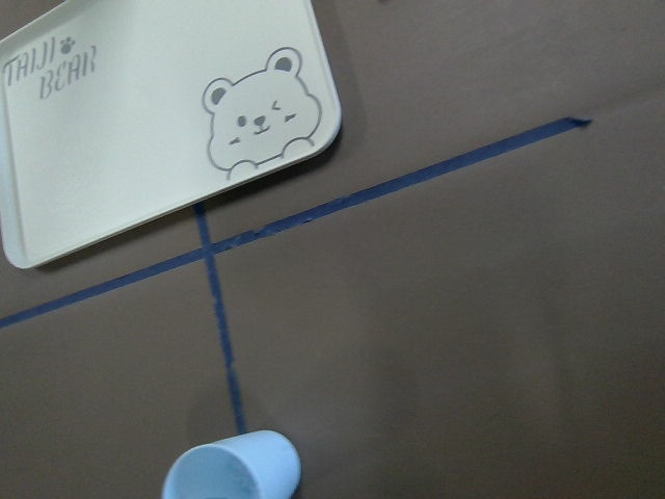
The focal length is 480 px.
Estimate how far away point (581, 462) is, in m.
0.319
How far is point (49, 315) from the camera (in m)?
0.483
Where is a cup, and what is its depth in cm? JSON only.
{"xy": [255, 465], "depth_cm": 32.0}
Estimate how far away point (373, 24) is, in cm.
40.2
